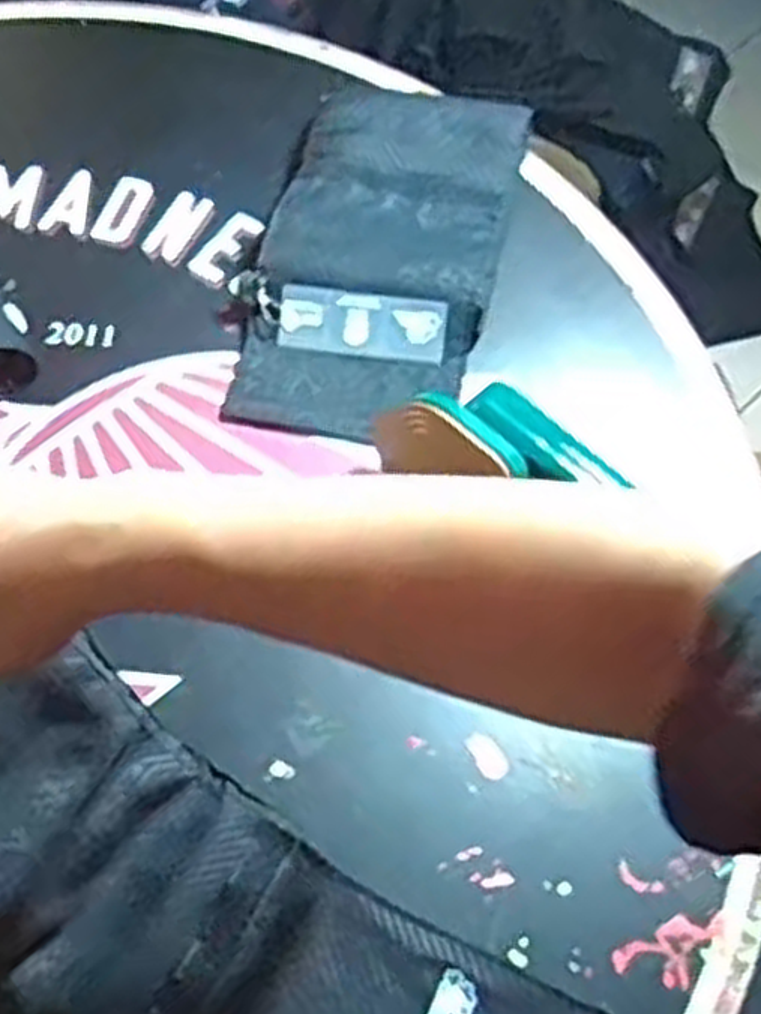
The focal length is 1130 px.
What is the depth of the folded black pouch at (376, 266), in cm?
73.3
